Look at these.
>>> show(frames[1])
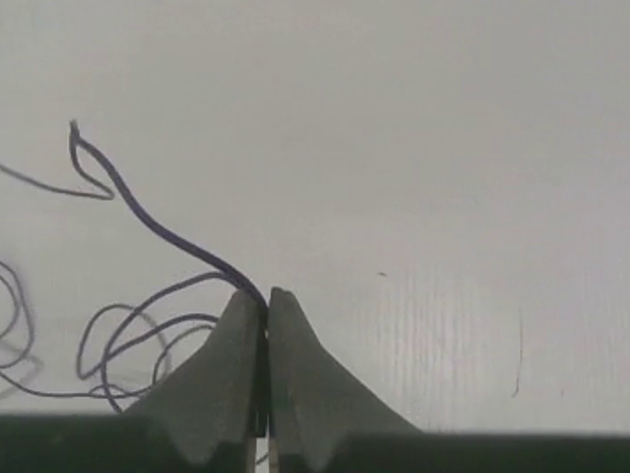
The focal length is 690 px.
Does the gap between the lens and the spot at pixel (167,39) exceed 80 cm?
no
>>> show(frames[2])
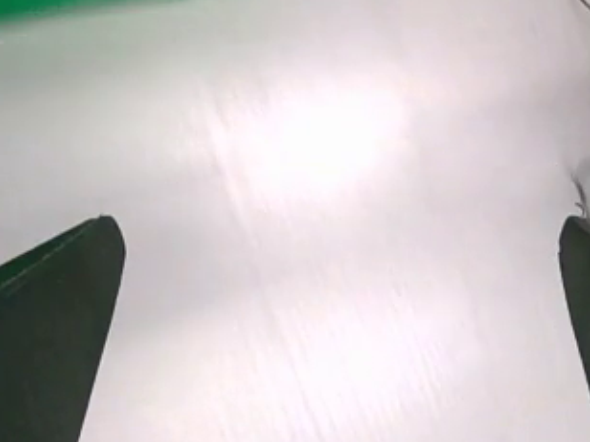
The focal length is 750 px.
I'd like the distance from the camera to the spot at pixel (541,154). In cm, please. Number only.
41.4
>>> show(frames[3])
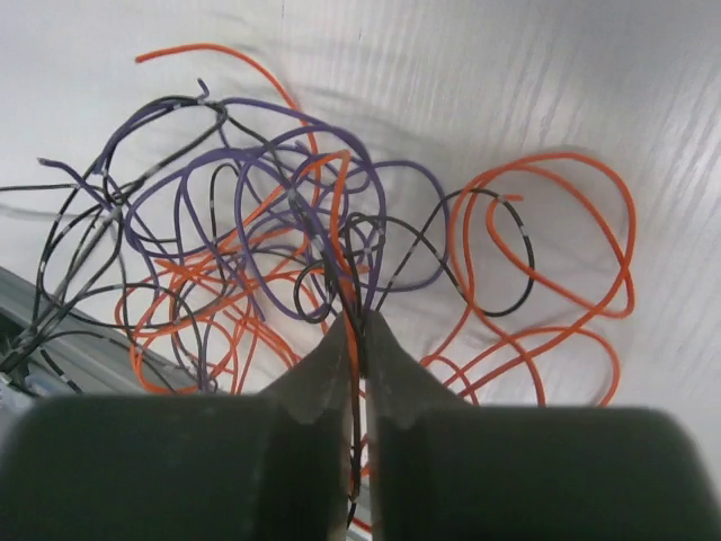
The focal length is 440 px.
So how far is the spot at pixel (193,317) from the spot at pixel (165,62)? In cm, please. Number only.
12.5
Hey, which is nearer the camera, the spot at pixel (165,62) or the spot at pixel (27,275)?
spot at pixel (165,62)
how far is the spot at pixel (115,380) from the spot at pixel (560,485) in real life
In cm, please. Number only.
34.9
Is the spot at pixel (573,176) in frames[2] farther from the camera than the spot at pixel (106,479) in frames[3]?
yes
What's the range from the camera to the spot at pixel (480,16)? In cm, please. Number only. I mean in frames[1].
46.8
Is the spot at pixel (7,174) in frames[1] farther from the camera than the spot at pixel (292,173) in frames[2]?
yes
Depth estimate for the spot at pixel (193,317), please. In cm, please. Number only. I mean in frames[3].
22.9
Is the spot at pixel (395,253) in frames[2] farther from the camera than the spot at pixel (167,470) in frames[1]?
yes
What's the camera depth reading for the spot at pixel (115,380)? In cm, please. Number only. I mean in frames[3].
31.3
